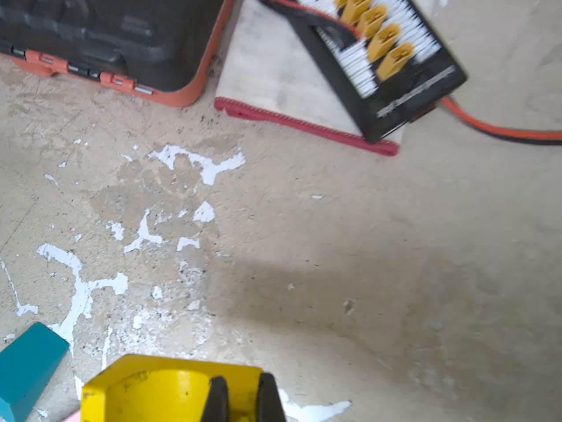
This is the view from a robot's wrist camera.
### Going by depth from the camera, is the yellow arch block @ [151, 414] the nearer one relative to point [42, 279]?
yep

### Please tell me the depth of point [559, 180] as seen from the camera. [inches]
~8.9 in

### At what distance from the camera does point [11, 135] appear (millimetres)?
~204 mm

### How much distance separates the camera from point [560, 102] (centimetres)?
~23.9 cm

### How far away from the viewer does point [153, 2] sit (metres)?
~0.168 m

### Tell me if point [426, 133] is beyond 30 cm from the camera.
nope

